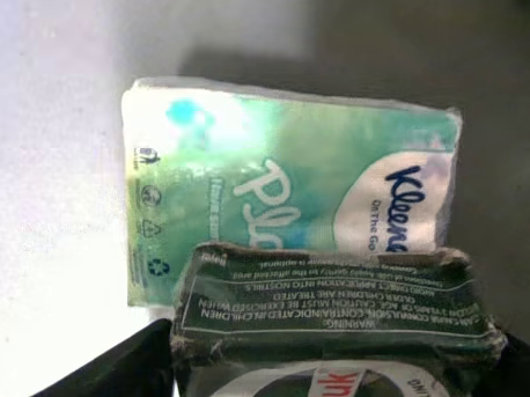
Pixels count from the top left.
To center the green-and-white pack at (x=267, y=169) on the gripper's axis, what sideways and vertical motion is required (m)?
0.010 m left, 0.044 m up.
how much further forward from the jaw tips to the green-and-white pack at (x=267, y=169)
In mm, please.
Roughly 7 mm.
